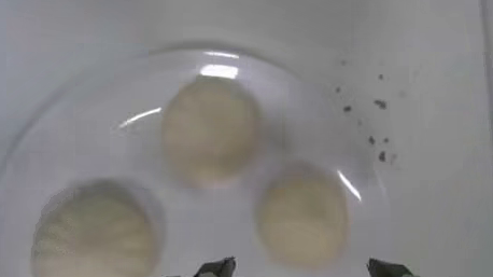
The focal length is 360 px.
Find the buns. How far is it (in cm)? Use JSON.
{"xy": [304, 219], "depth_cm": 32.5}
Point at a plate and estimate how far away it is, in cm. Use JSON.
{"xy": [12, 199], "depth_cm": 23.9}
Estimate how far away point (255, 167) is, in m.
0.315
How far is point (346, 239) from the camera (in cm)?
33.5
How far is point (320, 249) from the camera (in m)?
0.327
